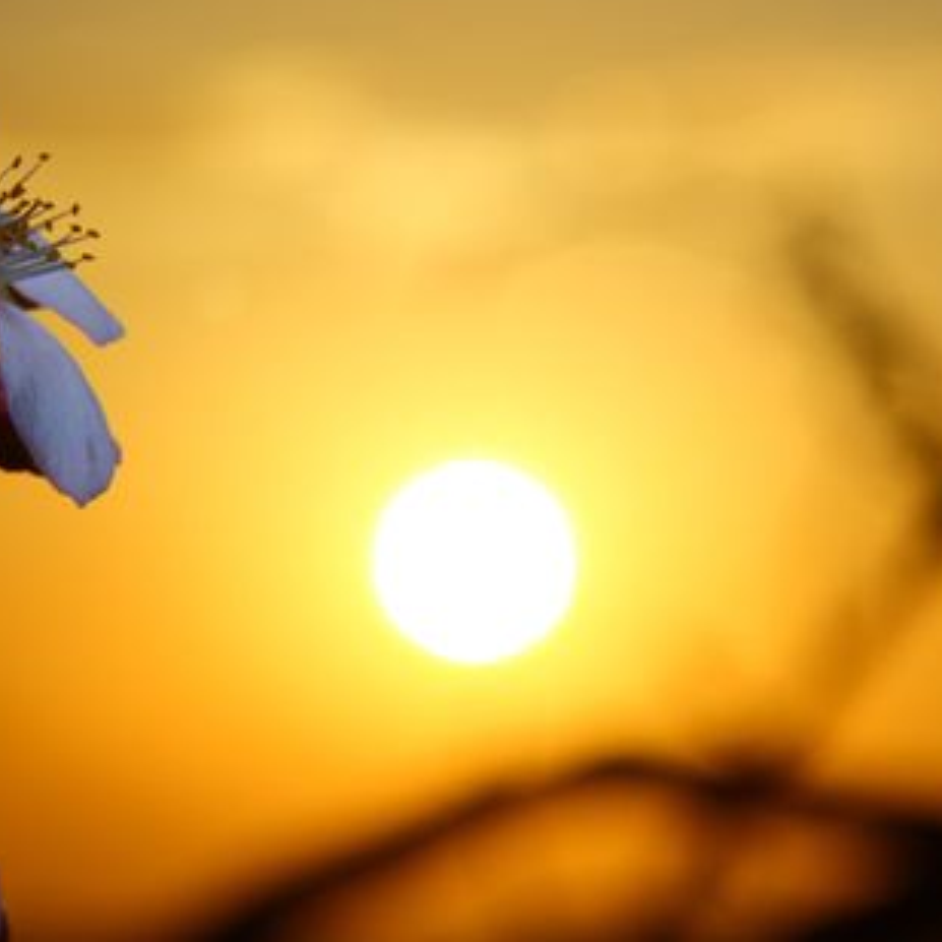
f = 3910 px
(1) Report the depth value at the pink tinged petal near (53, 406). Report lengths in cm.
Solution: 27.4
(2) How far away from the viewer does the spot at pixel (59, 294) sit? Report lengths in cm.
Solution: 30.7
(3) What's the camera depth reading for the spot at pixel (25, 455)? Report lengths in cm.
Solution: 26.9
(4) How far does the pink tinged petal near (53, 406) sit from the spot at pixel (25, 455)? Report lengths in cm.
Solution: 0.6
